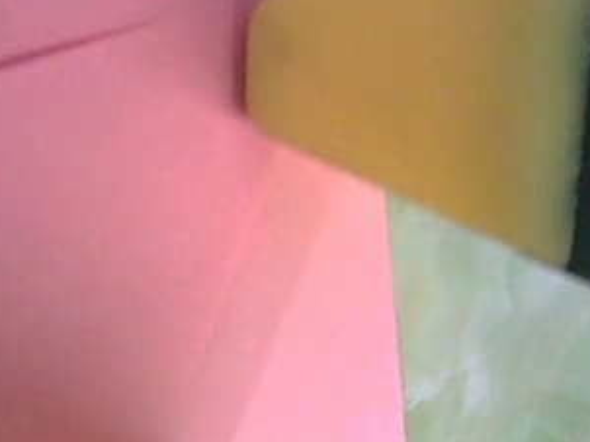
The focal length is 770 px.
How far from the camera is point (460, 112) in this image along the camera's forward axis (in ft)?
0.231

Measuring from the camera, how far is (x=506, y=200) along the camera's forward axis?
68 millimetres

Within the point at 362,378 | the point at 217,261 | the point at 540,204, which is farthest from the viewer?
the point at 362,378

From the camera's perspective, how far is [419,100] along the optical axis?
0.239 ft

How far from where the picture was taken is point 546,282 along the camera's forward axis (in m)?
0.166

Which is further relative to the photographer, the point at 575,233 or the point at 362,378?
the point at 362,378

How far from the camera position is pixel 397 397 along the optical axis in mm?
128

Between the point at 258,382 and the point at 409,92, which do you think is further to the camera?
the point at 258,382

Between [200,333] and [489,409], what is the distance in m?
0.083

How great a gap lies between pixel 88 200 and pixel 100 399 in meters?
0.022

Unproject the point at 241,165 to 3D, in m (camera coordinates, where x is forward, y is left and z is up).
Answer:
(0.093, 0.007, 0.007)

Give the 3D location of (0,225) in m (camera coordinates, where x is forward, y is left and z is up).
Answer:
(0.070, 0.028, 0.000)

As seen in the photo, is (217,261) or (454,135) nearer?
(454,135)

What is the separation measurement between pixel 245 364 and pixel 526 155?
0.047 meters

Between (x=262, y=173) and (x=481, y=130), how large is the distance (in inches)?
1.34

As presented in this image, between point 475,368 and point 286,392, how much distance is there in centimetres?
5.4

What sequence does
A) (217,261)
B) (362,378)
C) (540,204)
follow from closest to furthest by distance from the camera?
(540,204), (217,261), (362,378)

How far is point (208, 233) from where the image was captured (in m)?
0.091

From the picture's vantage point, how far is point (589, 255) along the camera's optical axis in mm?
68

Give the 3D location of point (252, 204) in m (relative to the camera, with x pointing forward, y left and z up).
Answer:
(0.096, 0.005, 0.002)

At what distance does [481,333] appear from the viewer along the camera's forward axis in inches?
5.79

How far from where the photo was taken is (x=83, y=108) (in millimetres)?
75

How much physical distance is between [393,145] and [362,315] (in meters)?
0.047
